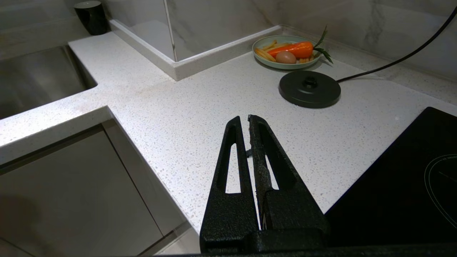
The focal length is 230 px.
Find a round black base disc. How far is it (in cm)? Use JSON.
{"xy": [309, 88], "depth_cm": 53.4}
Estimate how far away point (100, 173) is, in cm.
64.2
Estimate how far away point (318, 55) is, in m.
0.647
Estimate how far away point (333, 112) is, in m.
0.496
